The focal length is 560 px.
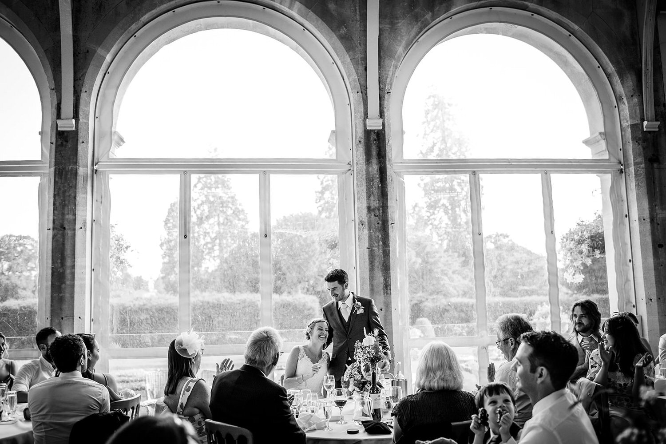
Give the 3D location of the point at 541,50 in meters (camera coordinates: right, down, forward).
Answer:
(2.89, -2.38, 7.77)

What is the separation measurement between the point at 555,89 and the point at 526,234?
6.93 ft

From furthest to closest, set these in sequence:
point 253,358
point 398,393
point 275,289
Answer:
point 275,289 > point 398,393 > point 253,358

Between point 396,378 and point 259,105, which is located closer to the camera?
point 396,378

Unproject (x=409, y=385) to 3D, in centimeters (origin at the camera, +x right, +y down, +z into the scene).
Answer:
(91, 194, 665)

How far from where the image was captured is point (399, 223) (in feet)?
23.3

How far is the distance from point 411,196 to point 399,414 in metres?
4.51

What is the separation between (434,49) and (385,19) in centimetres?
89

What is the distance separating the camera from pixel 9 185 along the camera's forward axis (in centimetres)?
686

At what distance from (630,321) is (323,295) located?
12.5ft

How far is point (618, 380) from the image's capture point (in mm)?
3791

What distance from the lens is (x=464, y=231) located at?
23.6 ft

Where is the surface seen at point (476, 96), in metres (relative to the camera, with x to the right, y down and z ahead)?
(1.95, -1.71, 7.62)

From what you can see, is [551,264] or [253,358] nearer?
[253,358]

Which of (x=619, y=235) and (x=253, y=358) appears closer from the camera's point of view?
(x=253, y=358)

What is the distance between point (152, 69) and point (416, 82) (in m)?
3.45

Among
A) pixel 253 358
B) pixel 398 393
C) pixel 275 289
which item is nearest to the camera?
pixel 253 358

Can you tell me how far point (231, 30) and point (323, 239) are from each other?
119 inches

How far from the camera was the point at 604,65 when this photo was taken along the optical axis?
758 centimetres

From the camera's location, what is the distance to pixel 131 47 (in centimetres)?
705

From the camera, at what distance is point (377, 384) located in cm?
412

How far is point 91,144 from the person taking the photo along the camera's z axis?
6801 mm

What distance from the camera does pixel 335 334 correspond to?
18.1 feet
